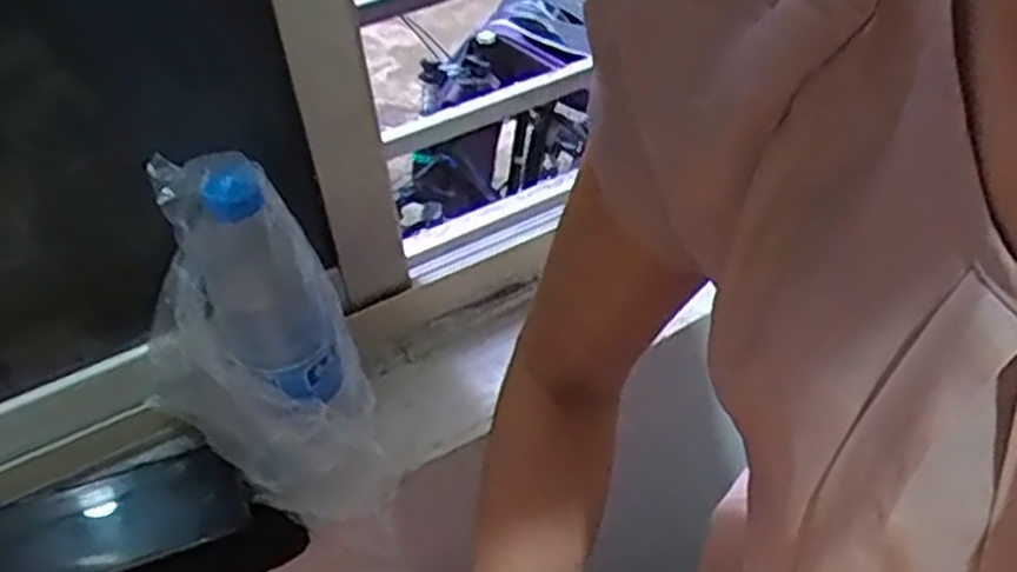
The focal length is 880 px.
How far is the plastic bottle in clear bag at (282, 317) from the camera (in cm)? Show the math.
Edge pixels: (193, 158), (326, 520)
Actual size ≈ 23.6 cm
Apparent size = sqrt((326 - 193)^2 + (520 - 158)^2) = 386 px
Distance = focal length * actual size / apparent size = 880 * 23.6 / 386 = 53.8 cm
